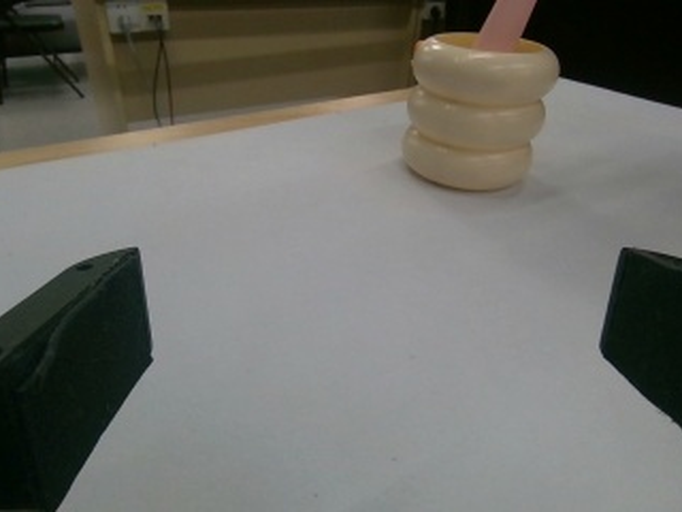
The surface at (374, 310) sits 9.5in from the camera.
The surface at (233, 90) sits 63.4in from the camera.
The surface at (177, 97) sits 59.8in from the camera.
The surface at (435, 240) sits 12.0in from the camera.
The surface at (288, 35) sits 64.0in from the camera.
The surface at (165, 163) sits 14.9in from the camera.
